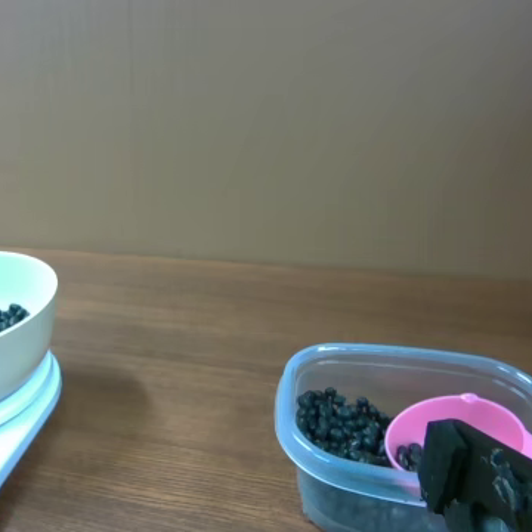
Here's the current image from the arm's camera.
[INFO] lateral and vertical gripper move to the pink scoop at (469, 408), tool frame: Right by 15.8 centimeters / down by 12.5 centimeters
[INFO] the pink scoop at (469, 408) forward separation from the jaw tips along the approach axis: 15.2 centimeters
